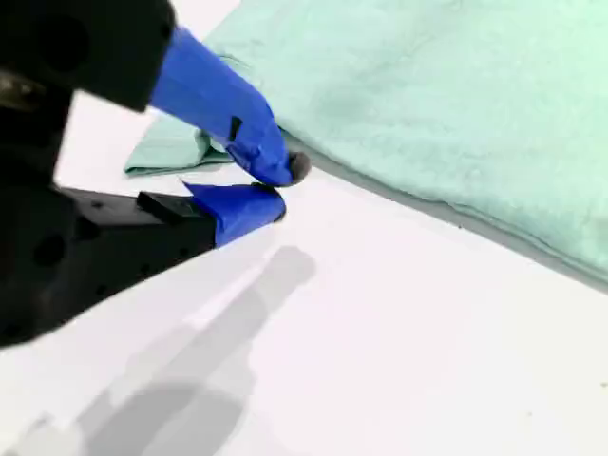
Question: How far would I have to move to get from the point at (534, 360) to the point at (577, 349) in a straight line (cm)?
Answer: 0.8 centimeters.

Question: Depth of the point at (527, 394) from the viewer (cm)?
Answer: 7.4 centimeters.

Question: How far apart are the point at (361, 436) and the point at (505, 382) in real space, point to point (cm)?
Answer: 3.2 centimeters.

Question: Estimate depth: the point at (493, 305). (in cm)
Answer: 8.7 centimeters.

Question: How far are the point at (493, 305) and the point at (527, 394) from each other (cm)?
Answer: 2.0 centimeters.

